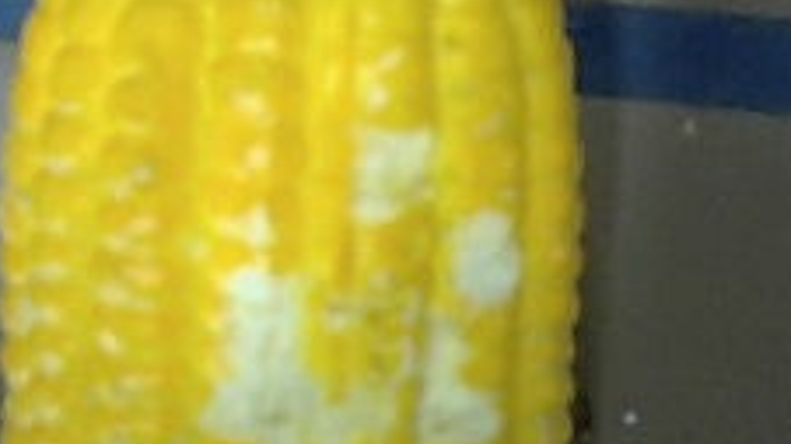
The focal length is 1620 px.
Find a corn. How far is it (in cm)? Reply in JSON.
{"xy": [292, 169], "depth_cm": 13.0}
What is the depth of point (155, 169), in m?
0.132
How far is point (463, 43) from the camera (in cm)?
13.5
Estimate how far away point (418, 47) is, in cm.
13.3
